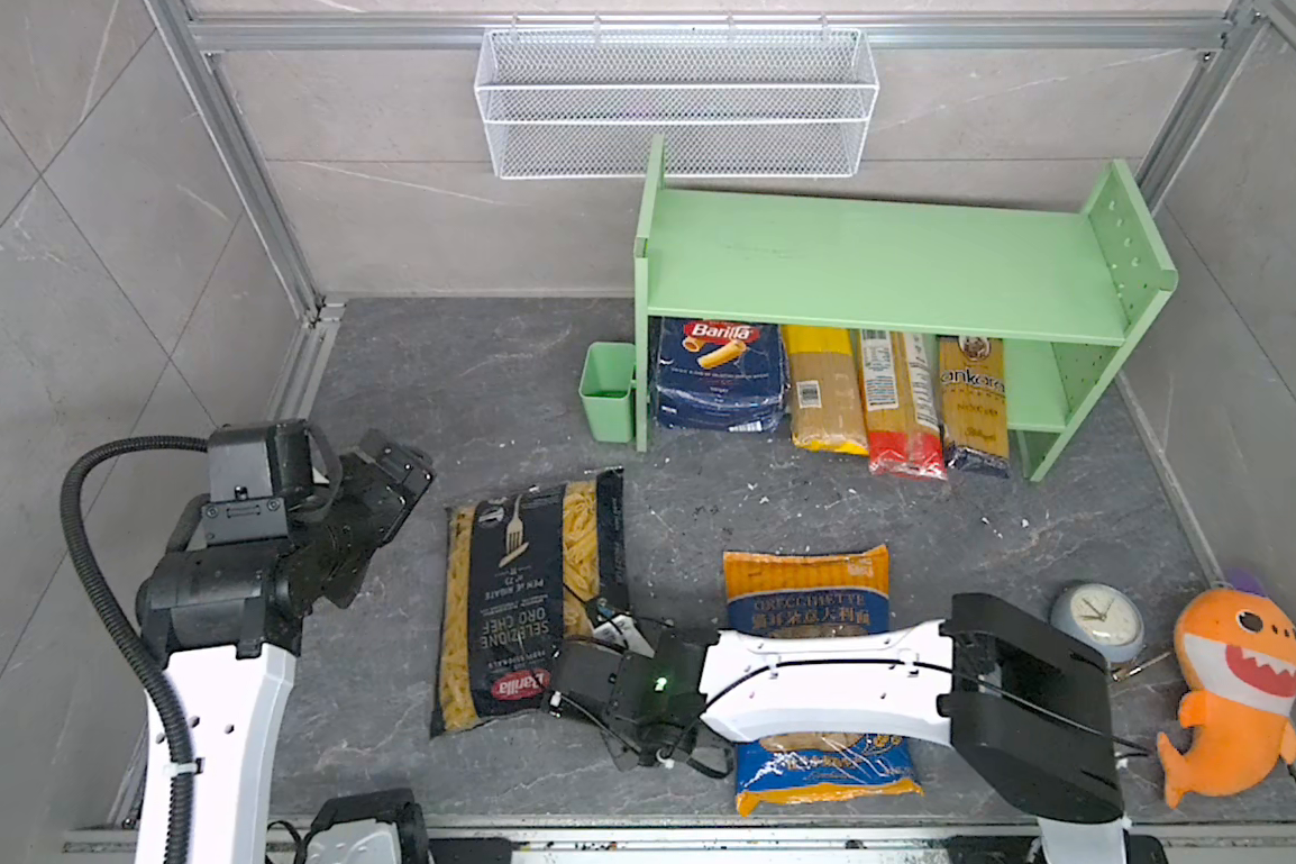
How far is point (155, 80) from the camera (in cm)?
90.9
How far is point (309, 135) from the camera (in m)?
1.051
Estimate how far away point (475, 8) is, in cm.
92.4
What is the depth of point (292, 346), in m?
1.245
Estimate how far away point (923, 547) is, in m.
0.970
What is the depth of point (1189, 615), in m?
0.844
